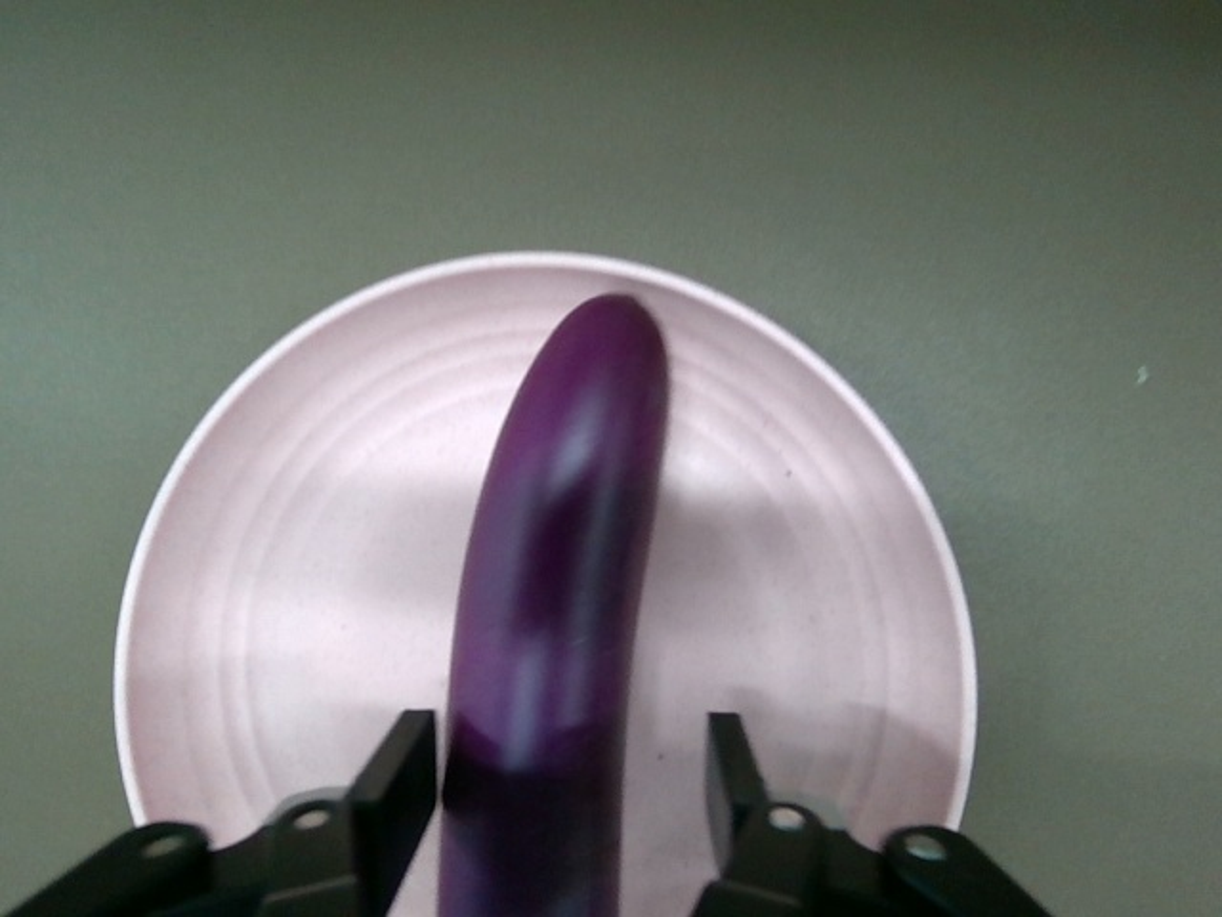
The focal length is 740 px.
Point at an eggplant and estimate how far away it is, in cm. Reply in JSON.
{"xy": [554, 572], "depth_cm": 15.1}
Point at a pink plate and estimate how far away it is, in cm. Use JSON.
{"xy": [287, 621], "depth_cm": 18.7}
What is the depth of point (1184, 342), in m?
0.179
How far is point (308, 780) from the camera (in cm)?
18.6
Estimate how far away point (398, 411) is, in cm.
18.5
